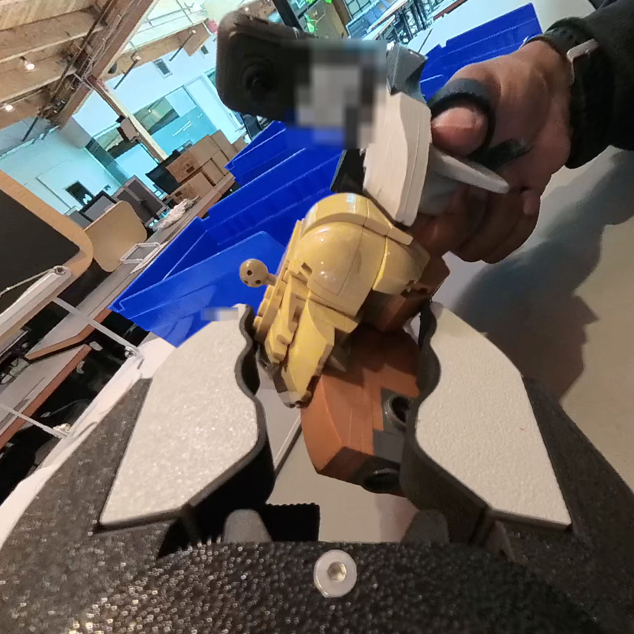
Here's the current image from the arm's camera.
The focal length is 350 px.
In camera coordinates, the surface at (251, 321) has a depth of 0.120m.
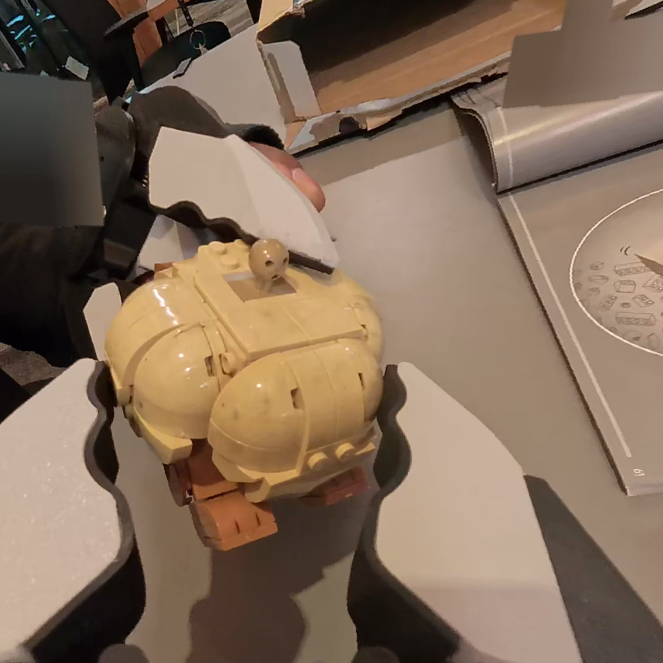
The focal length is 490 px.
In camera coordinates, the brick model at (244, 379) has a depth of 0.106m.
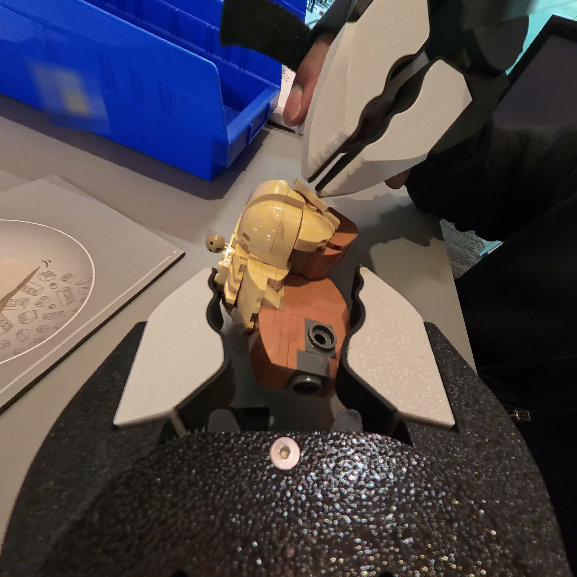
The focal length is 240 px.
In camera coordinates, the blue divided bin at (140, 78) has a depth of 0.190m.
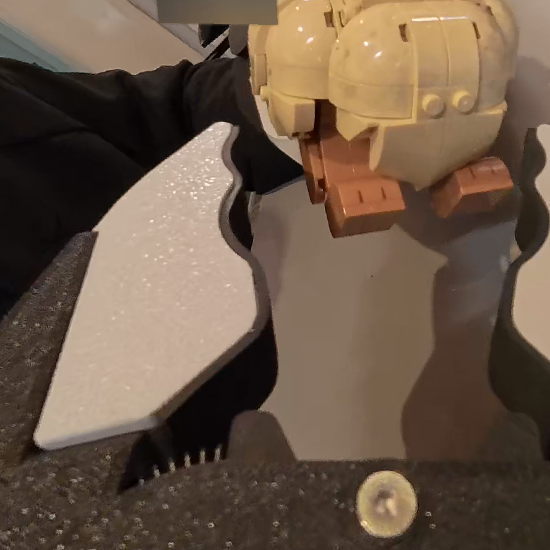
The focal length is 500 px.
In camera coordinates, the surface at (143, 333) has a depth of 0.080m.
